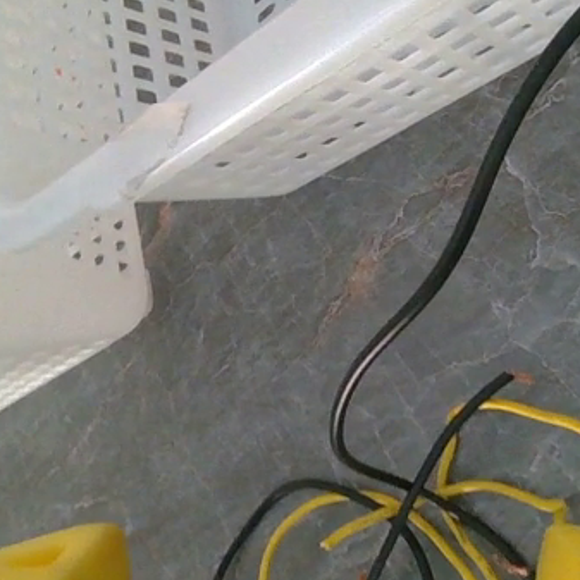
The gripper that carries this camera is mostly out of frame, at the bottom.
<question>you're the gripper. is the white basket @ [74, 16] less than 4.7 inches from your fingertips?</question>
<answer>no</answer>
